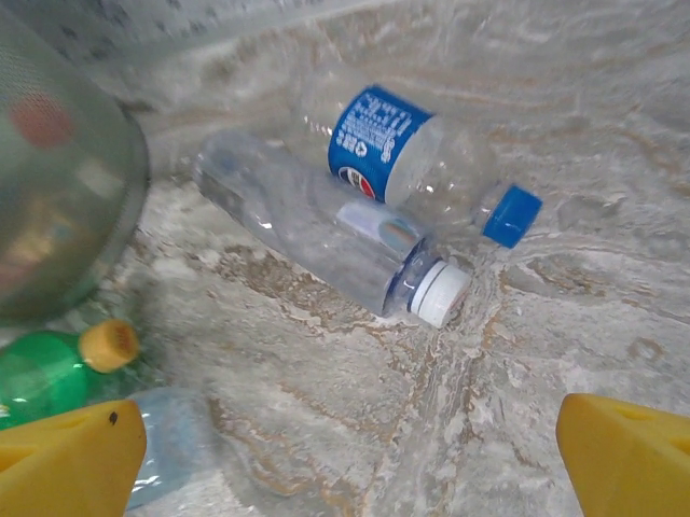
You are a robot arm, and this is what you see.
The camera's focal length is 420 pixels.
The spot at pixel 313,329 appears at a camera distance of 263 mm.
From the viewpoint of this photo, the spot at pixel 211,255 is 299 mm away.
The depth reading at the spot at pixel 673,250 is 218 mm.
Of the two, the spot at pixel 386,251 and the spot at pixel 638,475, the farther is the spot at pixel 386,251.
